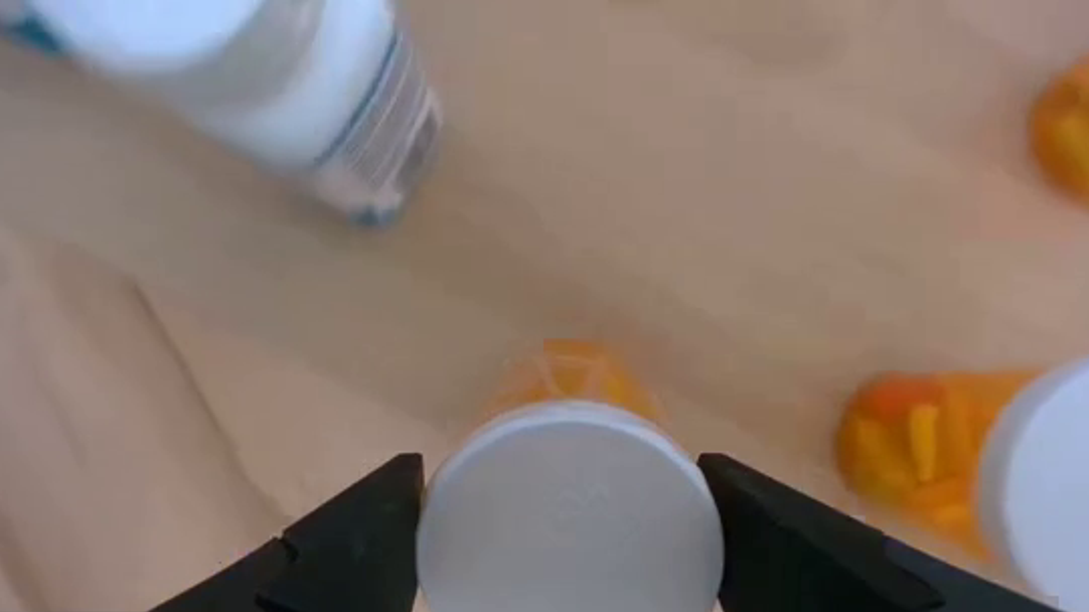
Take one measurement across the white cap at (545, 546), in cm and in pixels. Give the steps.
True span ≈ 4.2 cm
Opposite edges: (419, 546), (721, 546)
Apparent span = 721 - 419 = 302 px
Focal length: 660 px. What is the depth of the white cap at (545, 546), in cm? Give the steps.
Depth = focal length * true span / apparent span = 660 * 4.2 / 302 = 9.2 cm
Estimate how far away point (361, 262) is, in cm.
17.0
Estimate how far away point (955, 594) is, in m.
0.06
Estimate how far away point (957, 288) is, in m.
0.16
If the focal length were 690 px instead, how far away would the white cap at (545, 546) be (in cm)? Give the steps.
Depth = focal length * true span / apparent span = 690 * 4.2 / 302 = 9.6 cm
